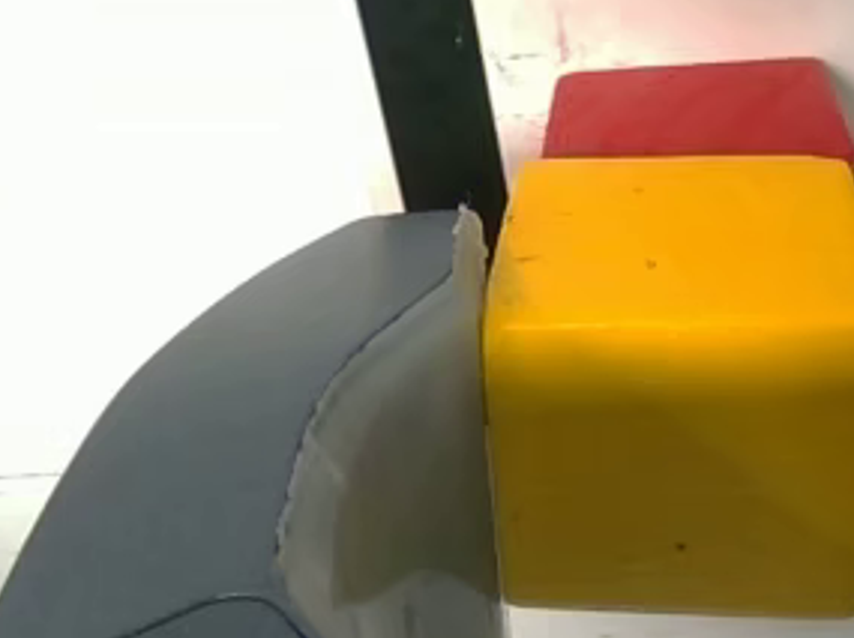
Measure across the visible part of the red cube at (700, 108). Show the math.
True size ≈ 4.2 cm
Endpoints: (551, 101), (844, 115)
Size in pixels = √((844 - 551)² + (115 - 101)²) = 293 px
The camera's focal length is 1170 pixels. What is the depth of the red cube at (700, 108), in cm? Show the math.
Depth = focal length × true size / size in pixels = 1170 × 4.2 / 293 = 16.8 cm
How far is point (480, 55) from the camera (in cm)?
18.4
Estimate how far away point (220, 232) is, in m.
0.207
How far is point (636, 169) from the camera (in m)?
0.149
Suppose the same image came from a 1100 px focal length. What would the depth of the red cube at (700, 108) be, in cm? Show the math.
Depth = focal length × true size / size in pixels = 1100 × 4.2 / 293 = 15.8 cm
